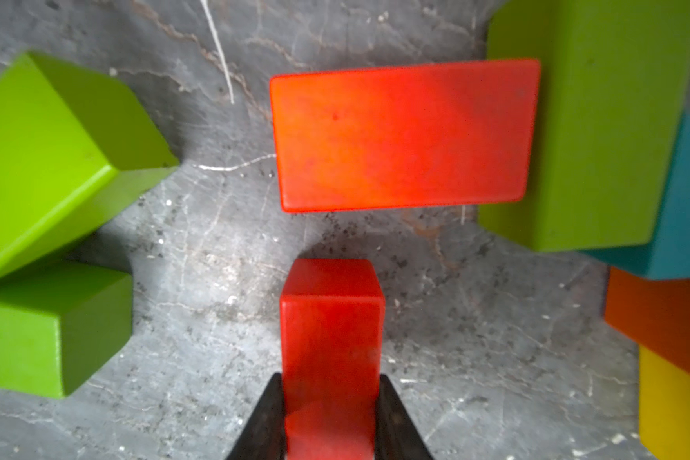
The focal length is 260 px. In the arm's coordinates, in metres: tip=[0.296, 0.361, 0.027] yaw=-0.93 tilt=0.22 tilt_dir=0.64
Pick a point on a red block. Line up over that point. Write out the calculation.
Red block: pixel (330, 297)
Spot straight below the gripper: (338, 386)
Offset right in the picture ≈ -0.003 m
Offset up in the picture ≈ 0.040 m
Picture right, in the arm's axes = (cos(yaw), sin(yaw)) = (cos(-0.93), sin(-0.93)) = (0.598, -0.802)
Picture up, in the arm's axes = (-sin(yaw), cos(yaw)) = (0.802, 0.598)
Move = offset right · picture right + offset up · picture up = -0.003 · (0.598, -0.802) + 0.040 · (0.802, 0.598) = (0.030, 0.026) m
Target = tip + move = (0.296, 0.361) + (0.030, 0.026) = (0.326, 0.387) m
Length of the move = √(0.030² + 0.026²) = 0.040 m
Already lined up (within 0.02 m)? 0.040 ≥ 0.02, so no
